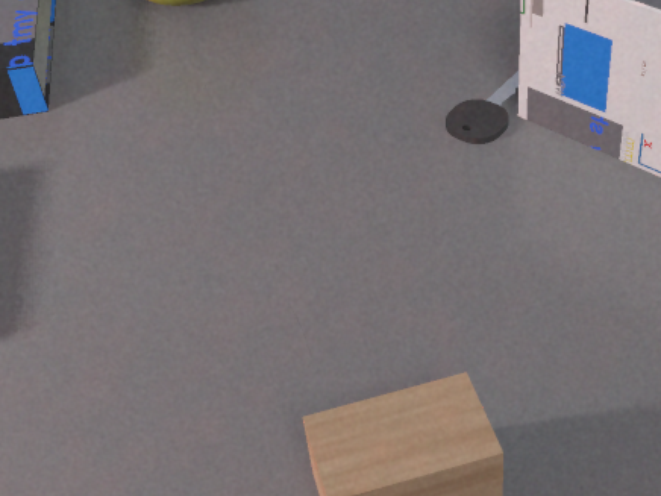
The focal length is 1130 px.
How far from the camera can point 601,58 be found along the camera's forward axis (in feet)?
1.406

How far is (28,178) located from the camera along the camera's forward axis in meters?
0.482

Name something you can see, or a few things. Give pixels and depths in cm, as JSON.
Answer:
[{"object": "block", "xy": [405, 463], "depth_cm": 32.3}, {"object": "key", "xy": [482, 116], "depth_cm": 47.7}]

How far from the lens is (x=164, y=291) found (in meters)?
0.425

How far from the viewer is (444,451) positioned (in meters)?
0.325

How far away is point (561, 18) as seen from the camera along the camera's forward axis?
43.0 centimetres

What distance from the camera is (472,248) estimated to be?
42.6 centimetres

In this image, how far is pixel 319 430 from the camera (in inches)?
13.19
